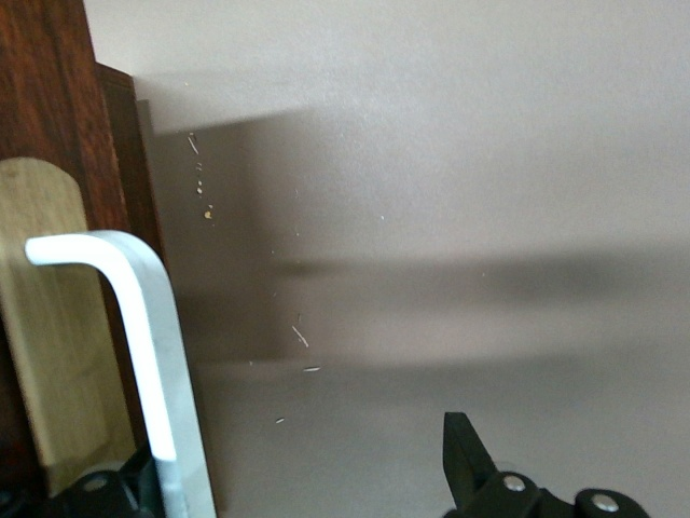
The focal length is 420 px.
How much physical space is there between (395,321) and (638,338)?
0.464ft

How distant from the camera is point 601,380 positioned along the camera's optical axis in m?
0.248

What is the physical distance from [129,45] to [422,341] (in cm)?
26.7

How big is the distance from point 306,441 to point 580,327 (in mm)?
195

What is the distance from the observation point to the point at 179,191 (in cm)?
27.9

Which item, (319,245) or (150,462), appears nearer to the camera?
(150,462)

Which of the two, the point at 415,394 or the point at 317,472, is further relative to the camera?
the point at 317,472

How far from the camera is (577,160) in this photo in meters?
0.230

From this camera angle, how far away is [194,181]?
0.905 ft

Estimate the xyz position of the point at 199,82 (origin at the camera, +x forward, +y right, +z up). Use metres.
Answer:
(0.263, -0.094, 0.115)

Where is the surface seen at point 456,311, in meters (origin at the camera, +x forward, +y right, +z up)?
(0.258, 0.067, -0.029)

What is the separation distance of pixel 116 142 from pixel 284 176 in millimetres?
101

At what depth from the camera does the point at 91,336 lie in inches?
5.28

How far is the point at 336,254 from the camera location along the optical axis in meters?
0.266

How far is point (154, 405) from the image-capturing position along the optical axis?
11.3cm

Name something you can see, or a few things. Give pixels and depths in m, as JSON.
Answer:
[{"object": "drawer", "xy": [49, 323], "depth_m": 0.123}]

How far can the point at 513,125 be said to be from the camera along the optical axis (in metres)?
0.233

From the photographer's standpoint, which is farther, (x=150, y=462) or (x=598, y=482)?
(x=598, y=482)
